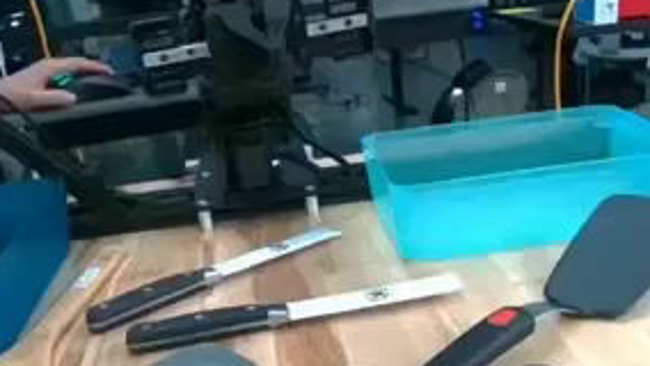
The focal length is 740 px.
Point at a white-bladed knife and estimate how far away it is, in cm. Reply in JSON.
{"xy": [220, 323], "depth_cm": 51.6}
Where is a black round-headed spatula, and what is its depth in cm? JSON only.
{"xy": [637, 232], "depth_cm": 52.0}
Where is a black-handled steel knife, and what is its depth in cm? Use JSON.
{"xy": [124, 309], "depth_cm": 55.1}
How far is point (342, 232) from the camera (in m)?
0.680
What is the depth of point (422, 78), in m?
4.043
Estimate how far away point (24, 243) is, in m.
0.569
